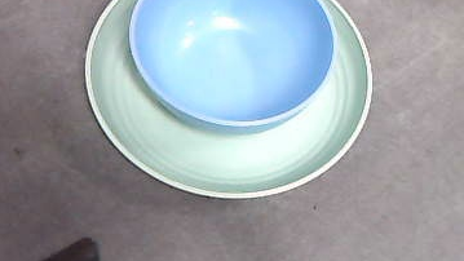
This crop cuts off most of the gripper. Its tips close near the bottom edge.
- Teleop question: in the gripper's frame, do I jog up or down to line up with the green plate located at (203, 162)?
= down
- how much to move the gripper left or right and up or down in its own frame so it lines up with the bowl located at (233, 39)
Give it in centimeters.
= left: 6.6, then down: 3.4
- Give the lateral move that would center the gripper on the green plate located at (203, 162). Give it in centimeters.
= left: 7.9
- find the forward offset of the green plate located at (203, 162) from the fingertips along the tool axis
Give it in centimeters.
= 25.4
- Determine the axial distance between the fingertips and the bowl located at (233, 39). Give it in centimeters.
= 33.2
